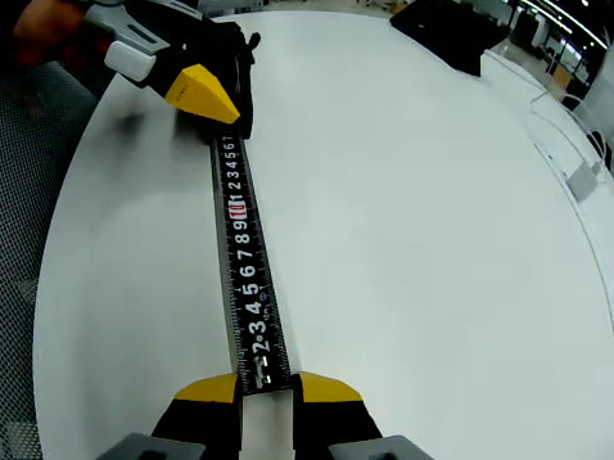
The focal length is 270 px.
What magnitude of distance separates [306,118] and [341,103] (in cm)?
4.5

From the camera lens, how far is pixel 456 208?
0.18 m

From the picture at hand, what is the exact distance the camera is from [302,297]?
14.5cm

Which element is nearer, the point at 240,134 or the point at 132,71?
the point at 132,71

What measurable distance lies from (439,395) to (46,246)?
29.5cm

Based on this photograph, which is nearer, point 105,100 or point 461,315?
point 461,315

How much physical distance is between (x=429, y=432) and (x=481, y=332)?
6.9cm

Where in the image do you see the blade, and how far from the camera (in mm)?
(245,261), 139 mm

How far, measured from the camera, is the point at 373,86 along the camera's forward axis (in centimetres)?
26.8

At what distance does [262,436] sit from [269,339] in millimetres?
55

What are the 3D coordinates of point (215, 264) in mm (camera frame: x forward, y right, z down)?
(151, -53, 20)

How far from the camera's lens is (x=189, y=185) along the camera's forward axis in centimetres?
17.9

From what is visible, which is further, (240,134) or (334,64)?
(334,64)

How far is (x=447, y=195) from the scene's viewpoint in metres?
0.19

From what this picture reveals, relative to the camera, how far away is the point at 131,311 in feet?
0.43

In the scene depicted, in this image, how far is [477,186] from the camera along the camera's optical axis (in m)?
0.20

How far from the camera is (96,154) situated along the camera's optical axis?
194 millimetres

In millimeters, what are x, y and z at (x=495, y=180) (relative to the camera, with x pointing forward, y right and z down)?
(206, 177, -46)
